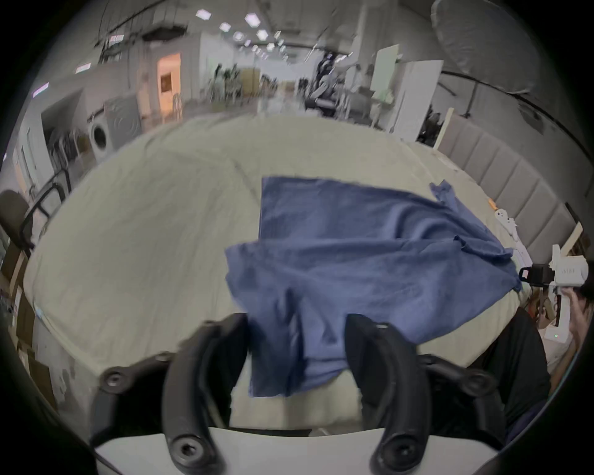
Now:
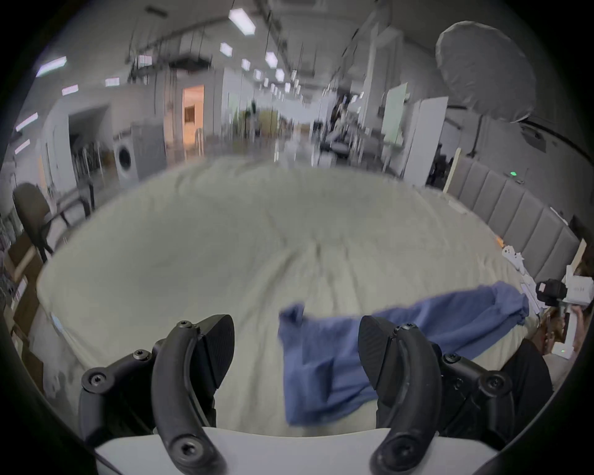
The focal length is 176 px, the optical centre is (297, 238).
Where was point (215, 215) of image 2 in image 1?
[181, 167]
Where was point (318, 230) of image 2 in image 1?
[291, 171]
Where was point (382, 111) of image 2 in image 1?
[371, 69]
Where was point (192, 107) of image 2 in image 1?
[168, 74]
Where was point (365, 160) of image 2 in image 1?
[352, 117]
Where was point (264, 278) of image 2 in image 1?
[225, 222]
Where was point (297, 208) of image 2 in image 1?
[270, 152]
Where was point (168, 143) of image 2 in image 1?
[144, 114]
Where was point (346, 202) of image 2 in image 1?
[325, 146]
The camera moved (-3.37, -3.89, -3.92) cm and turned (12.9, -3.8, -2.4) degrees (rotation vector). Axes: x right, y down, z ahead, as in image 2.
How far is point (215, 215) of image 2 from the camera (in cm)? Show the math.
Match in image 1: (181, 167)
Lens distortion: too large to triangulate
Estimated depth ≈ 42.1 cm
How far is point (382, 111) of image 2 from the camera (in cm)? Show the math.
Match in image 1: (371, 69)
Lens distortion: too large to triangulate
Estimated depth ≈ 430.3 cm
